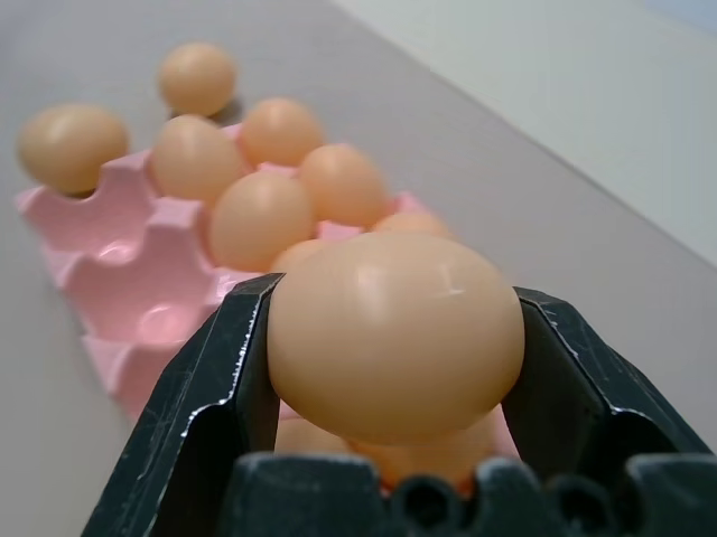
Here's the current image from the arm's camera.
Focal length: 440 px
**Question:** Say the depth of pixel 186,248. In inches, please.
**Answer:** Pixel 186,248 sits about 6.8 in away.

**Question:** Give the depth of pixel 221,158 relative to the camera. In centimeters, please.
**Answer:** That's 19.2 cm.

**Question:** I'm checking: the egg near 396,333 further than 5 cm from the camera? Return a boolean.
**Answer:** True

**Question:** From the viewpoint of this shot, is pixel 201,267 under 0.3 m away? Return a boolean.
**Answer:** True

